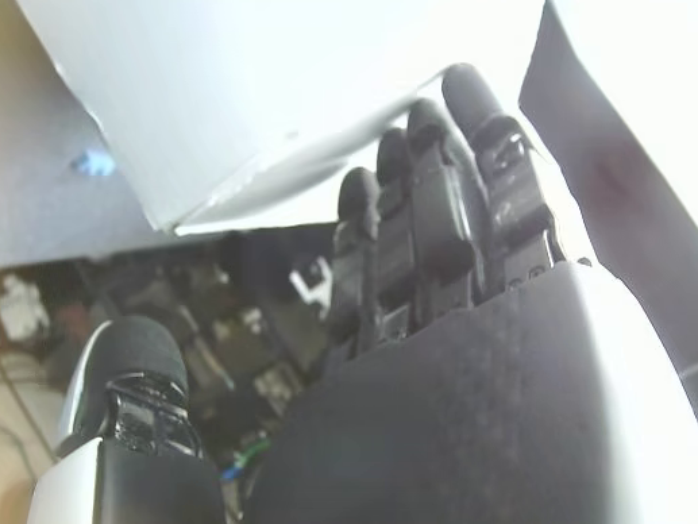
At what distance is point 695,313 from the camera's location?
435 millimetres

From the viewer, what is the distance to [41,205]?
1.338ft

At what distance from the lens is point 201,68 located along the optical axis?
0.13 metres

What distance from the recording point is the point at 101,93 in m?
0.14

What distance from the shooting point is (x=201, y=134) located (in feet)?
0.43

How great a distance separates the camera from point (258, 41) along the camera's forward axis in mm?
123

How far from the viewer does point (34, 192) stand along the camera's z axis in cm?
38.4

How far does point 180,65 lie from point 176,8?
0.61 inches

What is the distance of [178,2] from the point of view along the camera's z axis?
128 mm

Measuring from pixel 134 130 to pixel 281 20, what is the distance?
57 mm

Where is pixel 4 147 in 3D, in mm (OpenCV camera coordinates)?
(-239, -79, 317)

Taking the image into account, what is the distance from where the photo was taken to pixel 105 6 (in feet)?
0.45

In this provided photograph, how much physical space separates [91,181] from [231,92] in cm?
35.8

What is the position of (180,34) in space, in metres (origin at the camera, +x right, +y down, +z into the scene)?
(-0.048, -0.065, 0.129)

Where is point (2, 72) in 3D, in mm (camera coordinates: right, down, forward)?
(-198, -108, 259)

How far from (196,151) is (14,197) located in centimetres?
33.2

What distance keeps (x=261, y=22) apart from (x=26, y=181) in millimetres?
338
